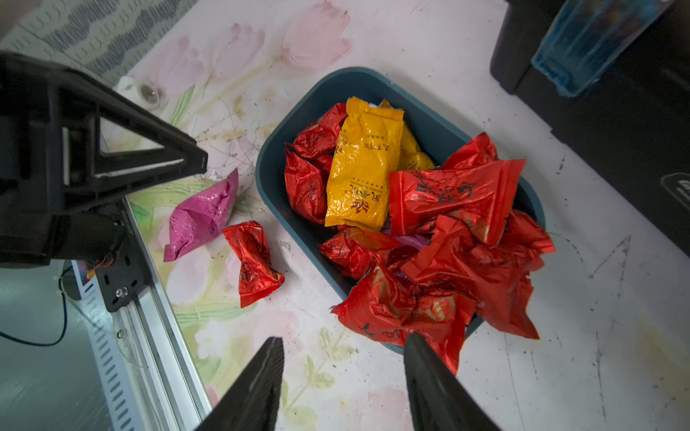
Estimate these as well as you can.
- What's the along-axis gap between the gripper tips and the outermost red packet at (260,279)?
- 0.15 meters.
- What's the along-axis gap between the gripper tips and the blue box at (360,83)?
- 0.22 meters.
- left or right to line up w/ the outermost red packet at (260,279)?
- Left.
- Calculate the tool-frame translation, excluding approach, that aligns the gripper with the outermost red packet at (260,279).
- 0.09 meters to the left, then 0.10 meters down.
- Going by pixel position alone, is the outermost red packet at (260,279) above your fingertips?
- Yes.
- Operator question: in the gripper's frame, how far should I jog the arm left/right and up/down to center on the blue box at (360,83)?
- 0.02 meters to the right, then 0.09 meters up.
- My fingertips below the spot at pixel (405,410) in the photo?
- No.
